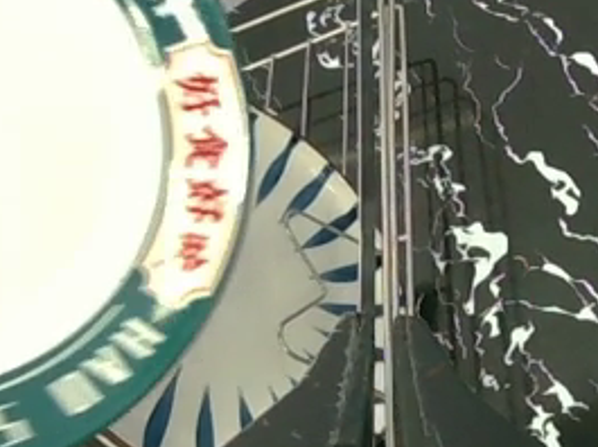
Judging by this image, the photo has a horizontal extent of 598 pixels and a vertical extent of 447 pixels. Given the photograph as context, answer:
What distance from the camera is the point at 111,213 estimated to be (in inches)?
11.08

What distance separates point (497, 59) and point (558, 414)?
0.241 metres

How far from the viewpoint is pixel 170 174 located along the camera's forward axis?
285 millimetres

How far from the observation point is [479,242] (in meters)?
0.471

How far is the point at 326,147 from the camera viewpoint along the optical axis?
0.579 meters

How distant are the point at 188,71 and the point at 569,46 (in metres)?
0.311

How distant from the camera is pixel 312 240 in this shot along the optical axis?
0.449 metres

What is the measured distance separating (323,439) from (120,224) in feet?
0.646

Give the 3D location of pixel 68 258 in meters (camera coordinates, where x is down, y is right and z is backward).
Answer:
(0.011, -0.069, -0.276)

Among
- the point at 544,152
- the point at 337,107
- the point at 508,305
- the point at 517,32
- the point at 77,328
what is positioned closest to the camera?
the point at 77,328

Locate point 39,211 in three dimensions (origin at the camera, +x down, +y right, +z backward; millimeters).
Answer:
(-4, -77, -274)

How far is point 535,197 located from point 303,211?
12.5 cm

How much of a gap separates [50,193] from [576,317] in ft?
0.839

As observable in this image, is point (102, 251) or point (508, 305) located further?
point (508, 305)

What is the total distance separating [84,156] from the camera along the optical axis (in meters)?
0.280

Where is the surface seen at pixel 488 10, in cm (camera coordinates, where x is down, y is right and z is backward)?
(-14.0, 12.5, -57.2)

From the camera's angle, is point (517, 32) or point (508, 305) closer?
point (508, 305)

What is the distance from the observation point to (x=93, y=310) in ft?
0.903

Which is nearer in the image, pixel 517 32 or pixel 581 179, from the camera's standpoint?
pixel 581 179

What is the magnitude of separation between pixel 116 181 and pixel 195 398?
0.387ft

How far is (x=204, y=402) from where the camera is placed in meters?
0.365

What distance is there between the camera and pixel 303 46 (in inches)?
24.11

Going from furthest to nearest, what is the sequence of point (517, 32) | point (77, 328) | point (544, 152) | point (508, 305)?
point (517, 32) > point (544, 152) > point (508, 305) > point (77, 328)
